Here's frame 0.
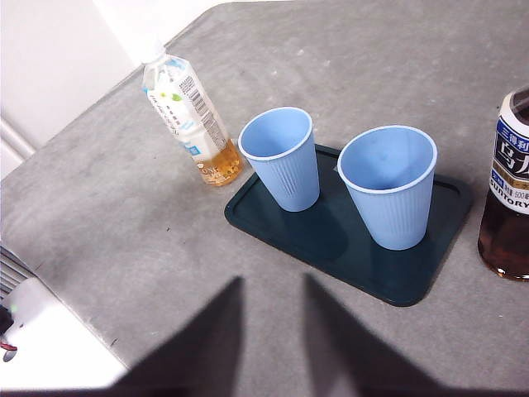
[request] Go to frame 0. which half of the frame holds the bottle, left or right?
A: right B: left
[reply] A: right
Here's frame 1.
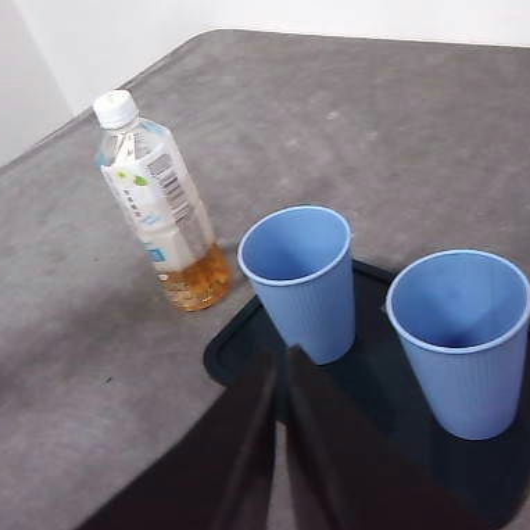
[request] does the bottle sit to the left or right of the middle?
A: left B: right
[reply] A: left
